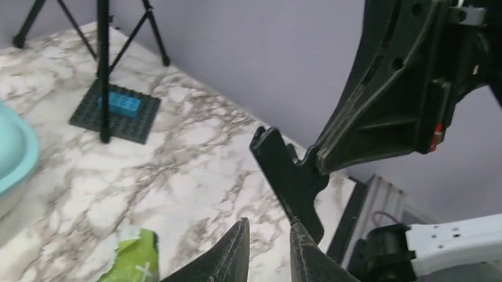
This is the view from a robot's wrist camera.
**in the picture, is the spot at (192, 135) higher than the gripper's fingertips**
Yes.

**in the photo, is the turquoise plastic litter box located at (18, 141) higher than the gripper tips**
Yes.

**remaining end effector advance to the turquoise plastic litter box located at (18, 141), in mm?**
231 millimeters from the fingertips.

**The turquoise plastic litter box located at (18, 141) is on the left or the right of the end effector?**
Pretty sure it's left.

